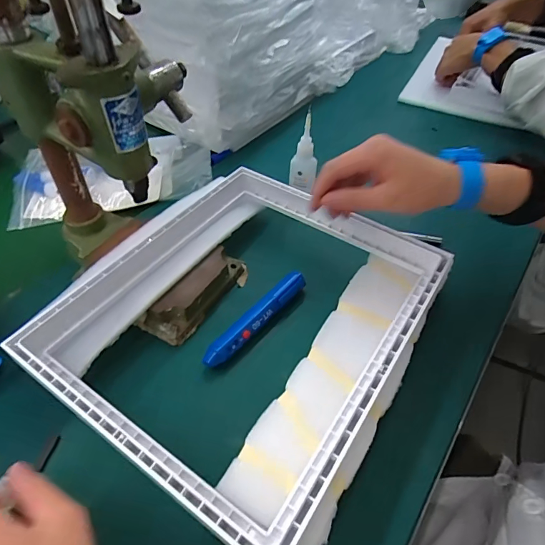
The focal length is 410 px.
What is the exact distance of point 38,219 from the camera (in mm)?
532

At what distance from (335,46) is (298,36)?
182 mm

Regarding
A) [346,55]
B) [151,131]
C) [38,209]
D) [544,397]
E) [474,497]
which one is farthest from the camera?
[544,397]

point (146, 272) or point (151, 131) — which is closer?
point (146, 272)

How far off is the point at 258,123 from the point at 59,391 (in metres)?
0.500

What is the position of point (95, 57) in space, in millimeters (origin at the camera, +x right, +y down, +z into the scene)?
(-123, -150, 284)

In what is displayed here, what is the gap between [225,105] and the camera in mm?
576

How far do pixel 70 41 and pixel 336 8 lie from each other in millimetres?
717

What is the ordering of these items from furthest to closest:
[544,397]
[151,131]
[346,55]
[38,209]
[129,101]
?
[544,397], [346,55], [151,131], [38,209], [129,101]

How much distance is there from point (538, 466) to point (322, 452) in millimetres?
365

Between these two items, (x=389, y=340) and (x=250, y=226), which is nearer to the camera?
(x=389, y=340)

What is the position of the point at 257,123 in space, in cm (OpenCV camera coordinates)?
(-2.4, -24.0, 65.6)

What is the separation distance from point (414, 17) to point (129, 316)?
100.1 centimetres

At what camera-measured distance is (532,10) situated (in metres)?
0.880

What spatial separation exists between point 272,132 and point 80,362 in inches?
19.24

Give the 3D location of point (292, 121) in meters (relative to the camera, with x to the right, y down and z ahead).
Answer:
(0.035, -0.266, 0.719)

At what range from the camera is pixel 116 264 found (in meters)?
0.397

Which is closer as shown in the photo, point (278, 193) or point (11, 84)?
point (11, 84)

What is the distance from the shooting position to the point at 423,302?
0.385 m

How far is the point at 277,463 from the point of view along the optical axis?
0.305 meters

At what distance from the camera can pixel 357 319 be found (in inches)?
15.36

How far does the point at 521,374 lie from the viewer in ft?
3.497

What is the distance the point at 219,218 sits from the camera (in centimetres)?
47.9
